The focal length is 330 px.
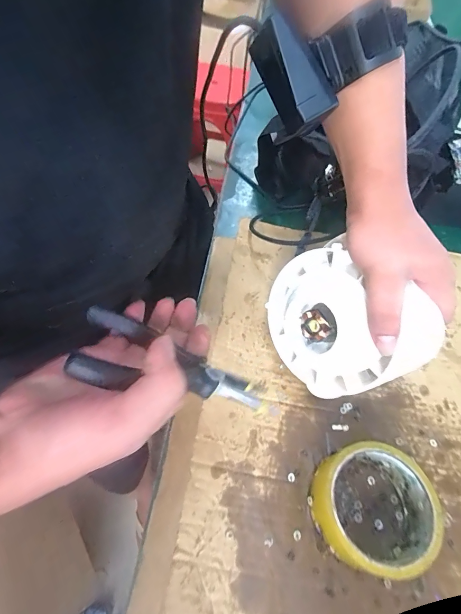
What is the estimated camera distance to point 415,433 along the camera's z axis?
0.330 meters

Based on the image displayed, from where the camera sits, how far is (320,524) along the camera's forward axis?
271 mm

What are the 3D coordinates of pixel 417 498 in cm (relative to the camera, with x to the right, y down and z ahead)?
(15.4, 15.7, 27.5)

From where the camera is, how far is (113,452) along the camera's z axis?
150 mm

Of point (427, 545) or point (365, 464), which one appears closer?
point (427, 545)

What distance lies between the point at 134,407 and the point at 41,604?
63.4 cm

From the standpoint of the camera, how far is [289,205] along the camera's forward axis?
486 millimetres

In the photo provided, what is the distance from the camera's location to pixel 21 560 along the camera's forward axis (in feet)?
1.842

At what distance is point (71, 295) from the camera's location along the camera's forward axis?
28.1cm

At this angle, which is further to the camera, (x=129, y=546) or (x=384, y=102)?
(x=129, y=546)

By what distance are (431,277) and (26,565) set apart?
741 mm

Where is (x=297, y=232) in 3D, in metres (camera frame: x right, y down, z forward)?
(0.091, -0.101, 0.454)

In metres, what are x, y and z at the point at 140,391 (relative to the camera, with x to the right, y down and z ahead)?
(-0.044, 0.041, 0.163)

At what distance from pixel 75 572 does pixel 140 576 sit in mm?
470

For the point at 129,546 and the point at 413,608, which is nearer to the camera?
the point at 413,608

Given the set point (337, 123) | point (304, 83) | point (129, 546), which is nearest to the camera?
point (304, 83)

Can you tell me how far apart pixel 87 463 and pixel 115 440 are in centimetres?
1.5

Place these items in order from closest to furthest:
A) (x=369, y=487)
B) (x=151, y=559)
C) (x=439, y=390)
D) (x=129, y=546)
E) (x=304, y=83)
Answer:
1. (x=304, y=83)
2. (x=151, y=559)
3. (x=369, y=487)
4. (x=439, y=390)
5. (x=129, y=546)

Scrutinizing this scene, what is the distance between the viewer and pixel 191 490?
0.284m

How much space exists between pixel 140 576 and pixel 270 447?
14.5 cm

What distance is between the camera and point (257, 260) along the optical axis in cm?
42.6

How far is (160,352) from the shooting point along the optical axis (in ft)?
0.578

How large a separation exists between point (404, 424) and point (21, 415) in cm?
33.1
